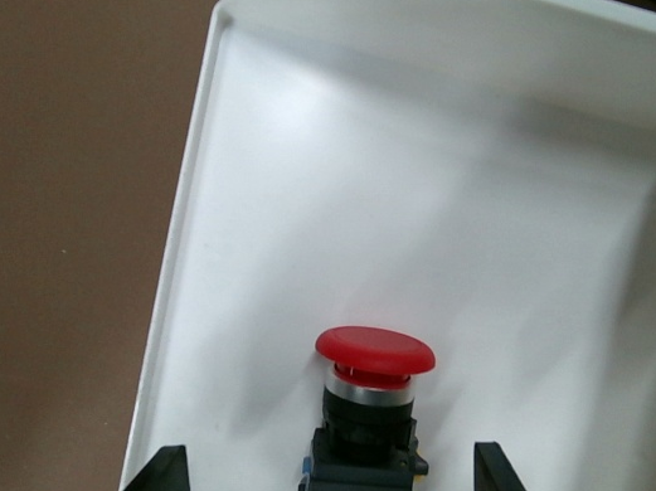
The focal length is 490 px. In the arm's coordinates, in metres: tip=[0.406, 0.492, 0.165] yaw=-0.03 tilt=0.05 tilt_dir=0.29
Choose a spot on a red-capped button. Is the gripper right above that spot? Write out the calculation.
Red-capped button: at (367, 440)
Spot straight below the gripper: (330, 452)
Error right in the image ≈ 0.012 m
Error up in the image ≈ 0.012 m
Image right, in the arm's axes = (cos(yaw), sin(yaw)) = (cos(-0.03), sin(-0.03)) = (1.000, -0.030)
Image up, in the arm's axes = (-sin(yaw), cos(yaw)) = (0.030, 1.000)
Move = error right × image right + error up × image up = 0.012 × (1.000, -0.030) + 0.012 × (0.030, 1.000) = (0.012, 0.012) m
Target = tip + move = (0.406, 0.492) + (0.012, 0.012) = (0.418, 0.504) m
Distance to move = √(0.012² + 0.012²) = 0.017 m
Lined up (within 0.02 m)? 0.017 < 0.02, so yes
